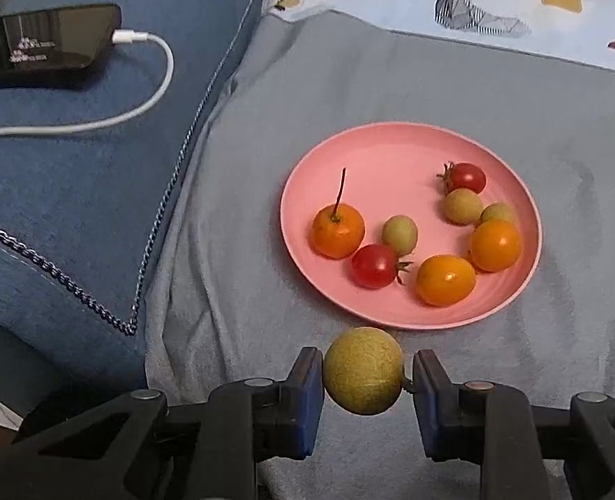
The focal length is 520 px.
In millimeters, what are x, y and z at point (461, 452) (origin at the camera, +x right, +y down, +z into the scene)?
(30, 42, 97)

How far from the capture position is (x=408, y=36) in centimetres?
56.6

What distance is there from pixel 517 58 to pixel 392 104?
0.187 m

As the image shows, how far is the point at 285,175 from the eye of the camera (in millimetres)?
425

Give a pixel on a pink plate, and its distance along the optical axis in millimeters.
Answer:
(385,160), 435 millimeters

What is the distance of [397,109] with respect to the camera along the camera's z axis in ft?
1.611

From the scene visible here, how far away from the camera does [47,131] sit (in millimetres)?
262

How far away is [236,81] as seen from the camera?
0.510m

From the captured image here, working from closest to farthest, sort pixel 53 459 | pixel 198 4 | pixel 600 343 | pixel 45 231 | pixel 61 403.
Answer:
pixel 53 459
pixel 45 231
pixel 61 403
pixel 600 343
pixel 198 4

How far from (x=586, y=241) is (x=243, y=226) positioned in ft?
0.923

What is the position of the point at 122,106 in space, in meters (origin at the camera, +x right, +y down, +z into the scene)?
(-0.118, -0.088, 0.303)

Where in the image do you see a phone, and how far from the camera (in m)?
(15, 48), 0.284 m

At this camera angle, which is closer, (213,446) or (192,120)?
(213,446)

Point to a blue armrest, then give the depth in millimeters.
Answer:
[57, 160], 267 millimeters

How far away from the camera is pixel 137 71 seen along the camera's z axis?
320 millimetres

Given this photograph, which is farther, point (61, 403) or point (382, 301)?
point (382, 301)

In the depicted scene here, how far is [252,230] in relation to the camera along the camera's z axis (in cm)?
39.2

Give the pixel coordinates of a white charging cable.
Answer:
(134, 111)

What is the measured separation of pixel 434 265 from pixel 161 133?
0.216m

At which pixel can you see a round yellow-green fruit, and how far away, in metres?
[362,371], 0.136 metres

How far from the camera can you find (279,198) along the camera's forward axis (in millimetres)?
411

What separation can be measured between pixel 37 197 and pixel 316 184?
22.6 centimetres
